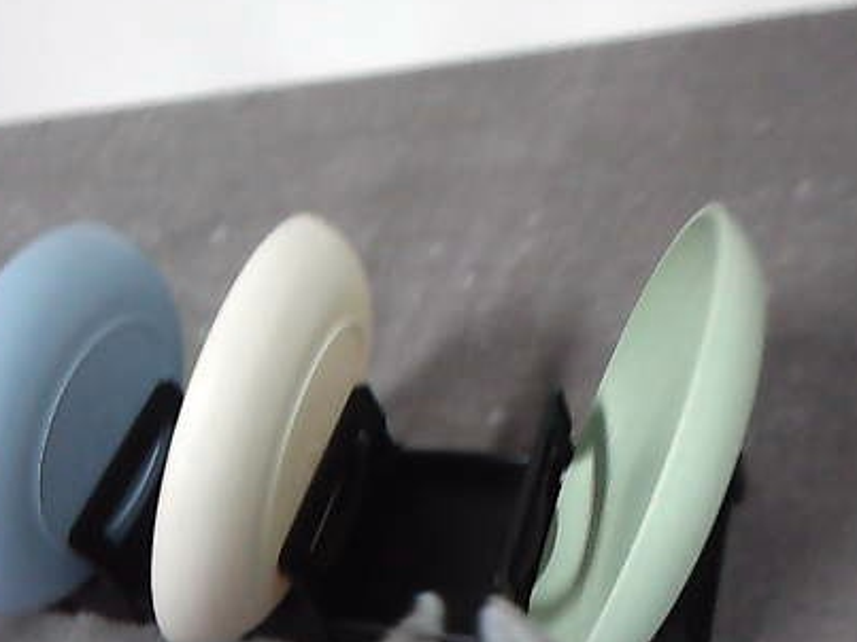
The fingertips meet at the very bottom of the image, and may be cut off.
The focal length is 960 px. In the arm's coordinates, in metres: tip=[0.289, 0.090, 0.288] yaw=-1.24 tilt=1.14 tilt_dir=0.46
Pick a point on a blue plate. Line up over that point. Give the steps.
Blue plate: pixel (71, 339)
Going straight down, the gripper lands: below the picture
Error right in the picture ≈ -0.214 m
Error up in the picture ≈ 0.255 m
Picture right, in the arm's axes = (cos(yaw), sin(yaw)) = (cos(-1.24), sin(-1.24)) = (0.325, -0.946)
Picture up, in the arm's axes = (-sin(yaw), cos(yaw)) = (0.946, 0.325)
Move = error right × picture right + error up × picture up = -0.214 × (0.325, -0.946) + 0.255 × (0.946, 0.325) = (0.172, 0.285) m
Target = tip + move = (0.289, 0.090) + (0.172, 0.285) = (0.461, 0.375) m
Length of the move = √(0.172² + 0.285²) = 0.333 m
Lined up already (within 0.02 m)? 0.333 ≥ 0.02, so no
